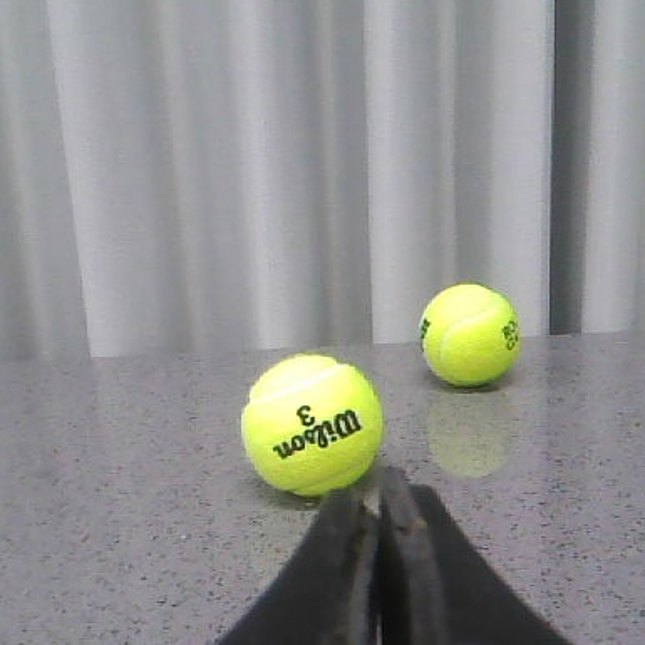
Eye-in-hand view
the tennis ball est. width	6.7 centimeters
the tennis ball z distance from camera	37.2 centimeters
